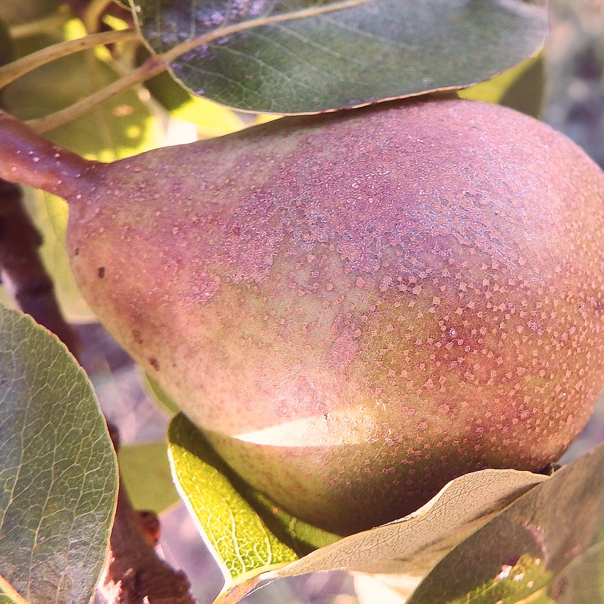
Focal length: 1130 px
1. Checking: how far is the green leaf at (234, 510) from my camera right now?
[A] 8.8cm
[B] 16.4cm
[B]
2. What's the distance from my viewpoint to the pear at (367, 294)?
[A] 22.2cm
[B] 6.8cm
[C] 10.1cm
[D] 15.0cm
[D]
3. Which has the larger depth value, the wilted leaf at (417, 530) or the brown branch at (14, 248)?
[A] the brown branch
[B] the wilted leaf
[A]
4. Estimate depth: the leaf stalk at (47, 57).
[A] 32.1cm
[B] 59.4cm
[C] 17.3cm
[C]
